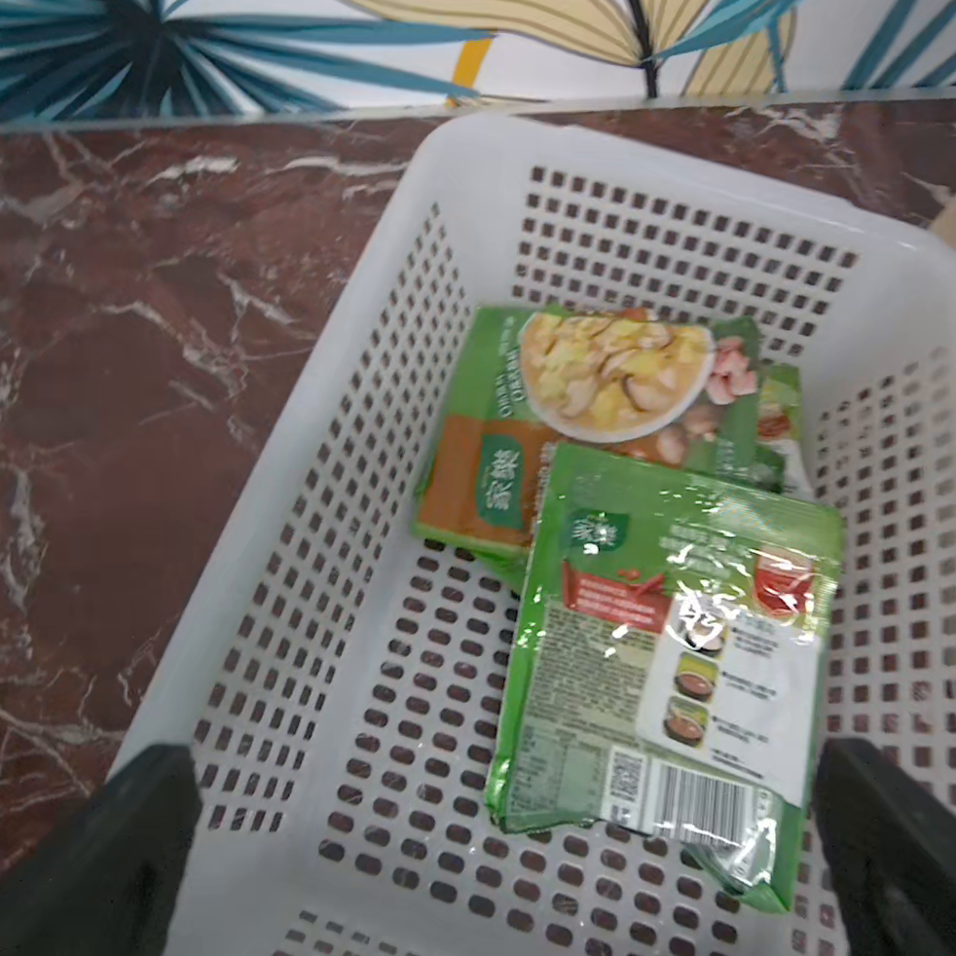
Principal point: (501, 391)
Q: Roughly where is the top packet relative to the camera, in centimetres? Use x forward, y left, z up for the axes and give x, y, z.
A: (28.3, -7.1, -10.5)
